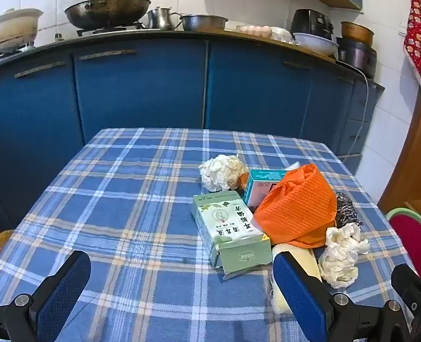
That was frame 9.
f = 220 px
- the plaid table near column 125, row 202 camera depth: 0.265 metres
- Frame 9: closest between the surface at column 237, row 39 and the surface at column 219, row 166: the surface at column 219, row 166
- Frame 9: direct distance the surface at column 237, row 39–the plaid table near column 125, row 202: 0.587 metres
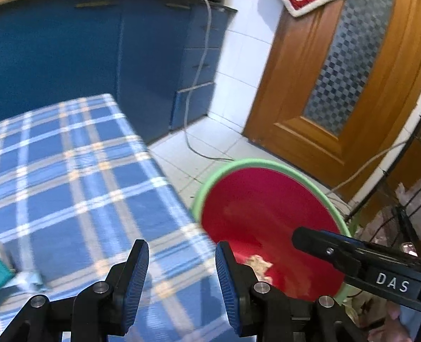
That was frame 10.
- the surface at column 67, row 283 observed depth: 0.126 metres
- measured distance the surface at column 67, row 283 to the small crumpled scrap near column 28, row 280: 0.034 metres
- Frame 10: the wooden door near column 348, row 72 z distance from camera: 0.879 metres
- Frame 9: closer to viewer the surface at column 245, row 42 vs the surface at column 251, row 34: the surface at column 245, row 42
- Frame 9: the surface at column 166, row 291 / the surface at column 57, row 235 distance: 0.149 metres
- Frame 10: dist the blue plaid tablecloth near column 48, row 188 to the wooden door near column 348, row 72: 1.256 metres
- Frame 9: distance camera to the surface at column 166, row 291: 0.169 metres
